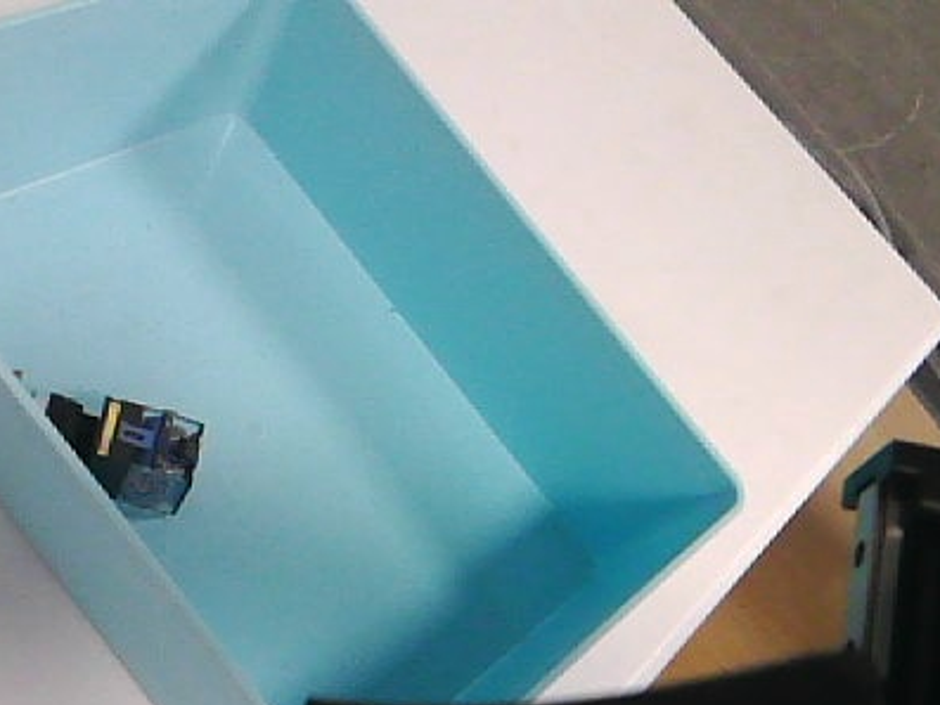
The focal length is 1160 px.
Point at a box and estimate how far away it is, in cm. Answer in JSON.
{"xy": [209, 211], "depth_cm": 55.1}
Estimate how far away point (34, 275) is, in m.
0.498
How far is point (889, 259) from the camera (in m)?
0.805
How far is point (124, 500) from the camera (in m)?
0.477
